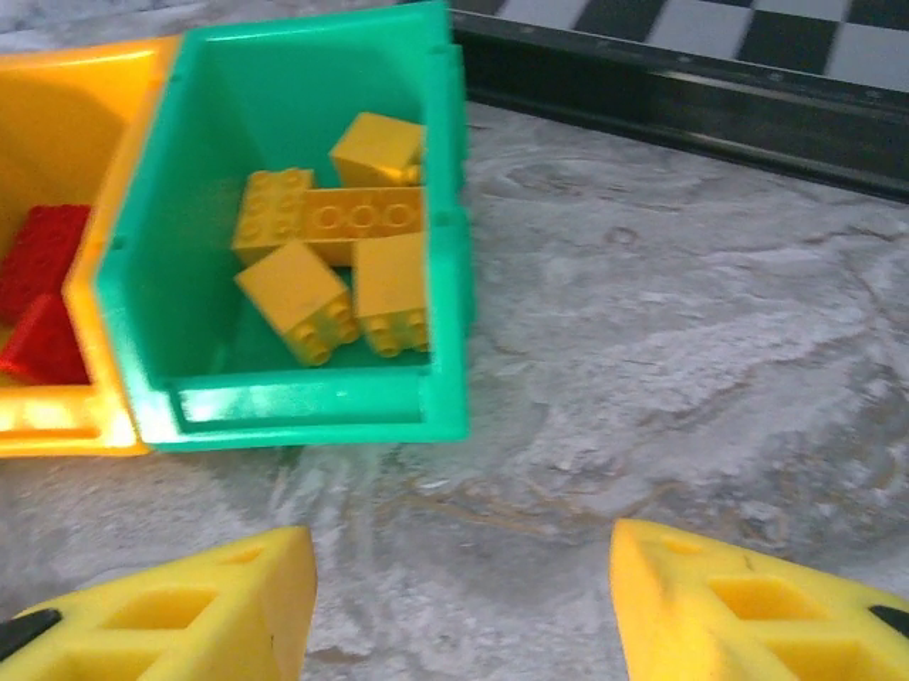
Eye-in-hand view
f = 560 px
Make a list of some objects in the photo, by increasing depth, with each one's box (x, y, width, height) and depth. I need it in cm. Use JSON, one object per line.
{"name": "red toy brick", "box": [0, 294, 89, 90], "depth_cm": 21.9}
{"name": "yellow toy brick", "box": [236, 240, 123, 126], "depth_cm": 22.4}
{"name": "green plastic bin", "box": [97, 1, 377, 450], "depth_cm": 22.5}
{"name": "yellow toy brick", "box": [354, 233, 75, 125], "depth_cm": 22.6}
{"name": "yellow toy brick", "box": [303, 187, 122, 80], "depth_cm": 26.0}
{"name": "yellow toy brick", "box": [331, 112, 92, 75], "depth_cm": 26.1}
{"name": "red toy brick", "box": [0, 204, 91, 121], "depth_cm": 26.6}
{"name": "yellow toy brick", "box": [232, 167, 82, 98], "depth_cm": 26.8}
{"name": "orange plastic bin", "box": [0, 37, 179, 421], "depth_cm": 27.7}

